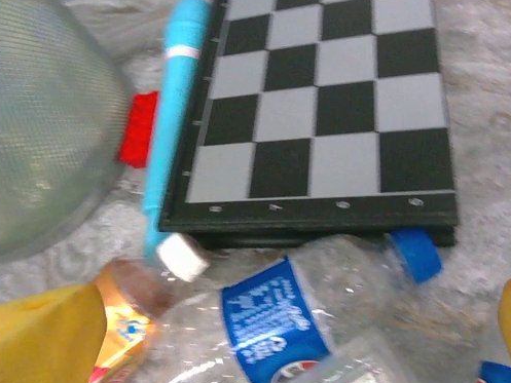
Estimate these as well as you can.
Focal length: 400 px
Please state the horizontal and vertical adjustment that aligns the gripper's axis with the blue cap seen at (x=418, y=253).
6.1 centimeters to the right, 6.3 centimeters down

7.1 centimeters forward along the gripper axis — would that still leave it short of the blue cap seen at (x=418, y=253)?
Yes

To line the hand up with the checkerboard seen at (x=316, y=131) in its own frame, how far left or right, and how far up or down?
1.1 centimeters to the right, 2.6 centimeters down

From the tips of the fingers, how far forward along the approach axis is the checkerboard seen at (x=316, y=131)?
16.5 centimeters

